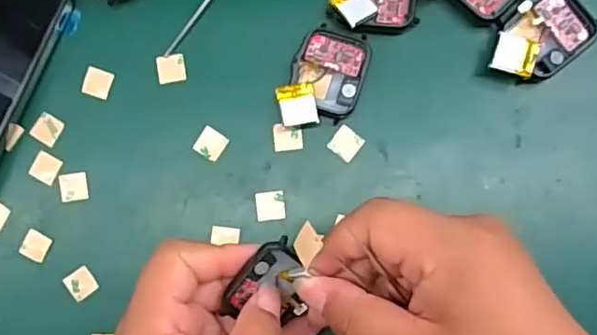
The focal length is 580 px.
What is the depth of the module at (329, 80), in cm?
31.3
